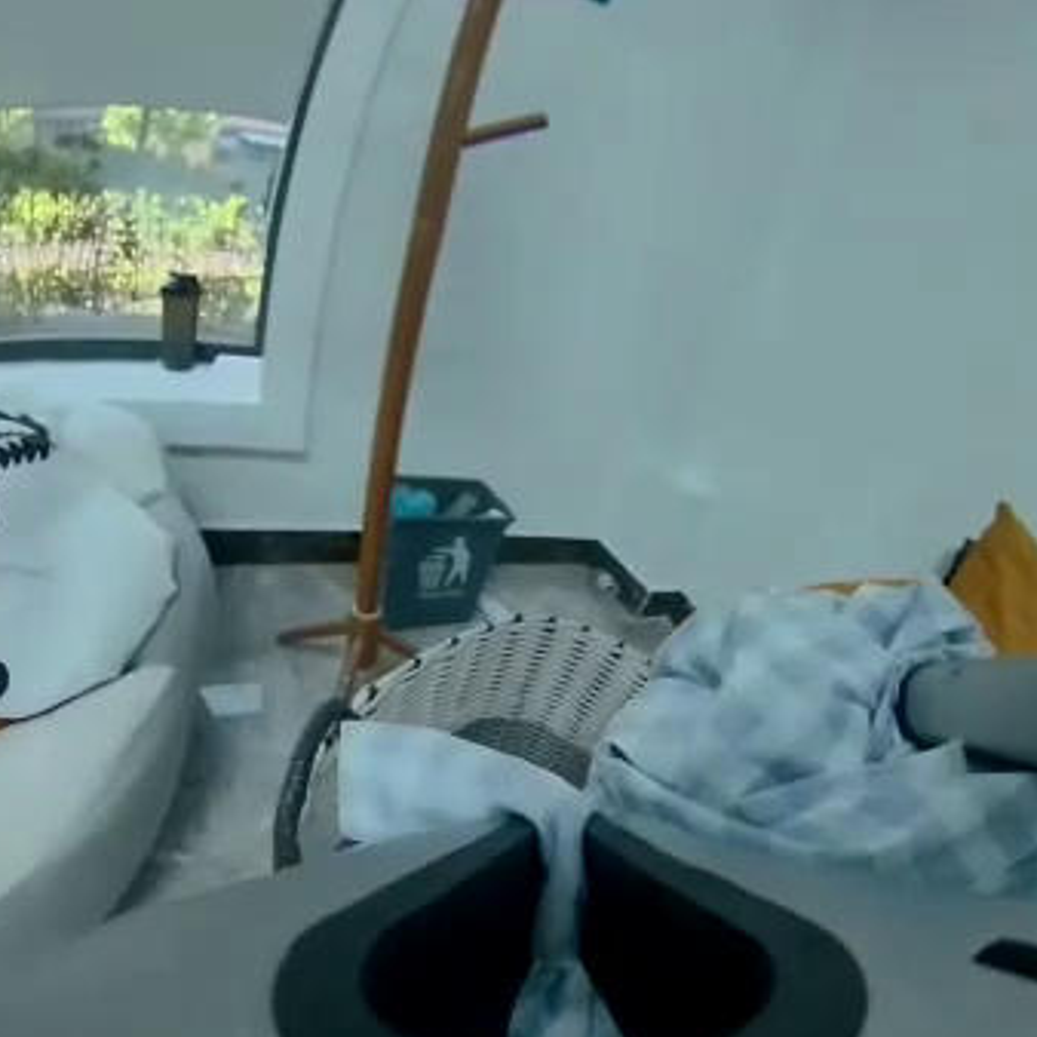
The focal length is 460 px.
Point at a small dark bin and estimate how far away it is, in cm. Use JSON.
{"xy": [440, 556], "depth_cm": 86.4}
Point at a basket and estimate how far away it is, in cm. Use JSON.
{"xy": [535, 691], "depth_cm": 50.5}
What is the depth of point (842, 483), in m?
0.869
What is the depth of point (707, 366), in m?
1.100
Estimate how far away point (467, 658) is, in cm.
41.4
